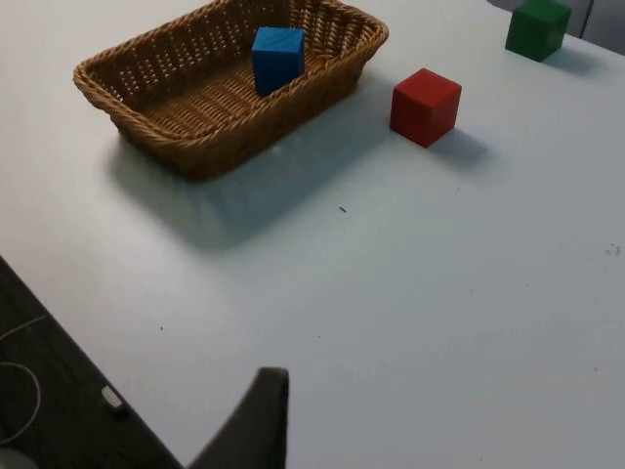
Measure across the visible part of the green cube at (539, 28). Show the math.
True span ≈ 6.5 cm
Edges: (511, 20), (563, 36)
Apparent span = √((563 - 511)² + (36 - 20)²) = 54 px
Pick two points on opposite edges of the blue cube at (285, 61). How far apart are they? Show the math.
True span ≈ 5.3 cm
Edges: (253, 61), (304, 61)
Apparent span = 304 - 253 = 51 px
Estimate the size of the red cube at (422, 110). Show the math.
True span ≈ 6.9 cm
Edges: (409, 139), (439, 75)
Apparent span = √((439 - 409)² + (139 - 75)²) = 71 px
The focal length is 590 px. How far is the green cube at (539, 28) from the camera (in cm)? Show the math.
Depth = focal length · true span / apparent span = 590 · 6.5 / 54 = 71.0 cm
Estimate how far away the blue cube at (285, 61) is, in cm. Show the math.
Depth = focal length · true span / apparent span = 590 · 5.3 / 51 = 61.3 cm
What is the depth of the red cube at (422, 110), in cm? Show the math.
Depth = focal length · true span / apparent span = 590 · 6.9 / 71 = 57.3 cm
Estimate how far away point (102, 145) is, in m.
0.62
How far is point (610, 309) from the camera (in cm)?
47.0
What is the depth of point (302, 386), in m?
0.43
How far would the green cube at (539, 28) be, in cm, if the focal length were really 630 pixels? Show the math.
Depth = focal length · true span / apparent span = 630 · 6.5 / 54 = 75.8 cm
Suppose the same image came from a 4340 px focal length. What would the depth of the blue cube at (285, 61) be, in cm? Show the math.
Depth = focal length · true span / apparent span = 4340 · 5.3 / 51 = 451.0 cm
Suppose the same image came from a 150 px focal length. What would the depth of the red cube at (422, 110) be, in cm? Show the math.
Depth = focal length · true span / apparent span = 150 · 6.9 / 71 = 14.6 cm
